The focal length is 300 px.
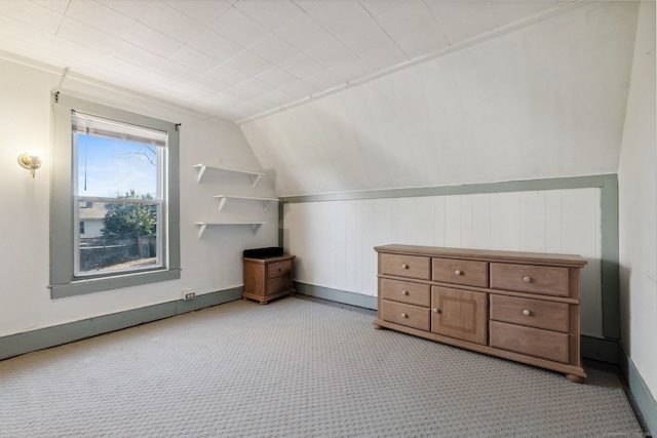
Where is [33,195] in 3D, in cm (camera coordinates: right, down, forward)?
(-249, -20, 252)

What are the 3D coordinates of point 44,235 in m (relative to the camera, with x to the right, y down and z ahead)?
(-2.45, 0.14, 2.57)

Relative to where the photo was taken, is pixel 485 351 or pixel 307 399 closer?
pixel 307 399

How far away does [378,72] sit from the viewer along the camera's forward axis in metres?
2.50

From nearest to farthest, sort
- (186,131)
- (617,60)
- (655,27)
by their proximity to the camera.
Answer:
(655,27) < (617,60) < (186,131)

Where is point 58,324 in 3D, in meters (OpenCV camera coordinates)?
(-2.39, 0.94, 2.63)

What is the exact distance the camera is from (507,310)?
2.33 metres

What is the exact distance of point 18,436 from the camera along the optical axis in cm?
154

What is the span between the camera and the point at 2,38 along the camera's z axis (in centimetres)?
213

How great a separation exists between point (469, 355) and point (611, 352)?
3.51ft

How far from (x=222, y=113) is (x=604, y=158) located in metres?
3.79

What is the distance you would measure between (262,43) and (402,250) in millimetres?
2089

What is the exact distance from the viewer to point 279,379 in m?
2.09

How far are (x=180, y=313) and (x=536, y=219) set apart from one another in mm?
3841

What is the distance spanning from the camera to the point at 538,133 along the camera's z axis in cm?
241

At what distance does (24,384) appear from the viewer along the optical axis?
2.04 metres

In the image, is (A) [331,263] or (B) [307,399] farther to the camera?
(A) [331,263]

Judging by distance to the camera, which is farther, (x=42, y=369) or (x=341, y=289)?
(x=341, y=289)

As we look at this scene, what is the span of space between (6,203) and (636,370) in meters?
4.66

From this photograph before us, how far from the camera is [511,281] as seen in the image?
233cm

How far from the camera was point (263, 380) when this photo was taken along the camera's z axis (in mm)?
2084

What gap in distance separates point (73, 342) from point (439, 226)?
370cm

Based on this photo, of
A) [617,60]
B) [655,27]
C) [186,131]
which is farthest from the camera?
[186,131]
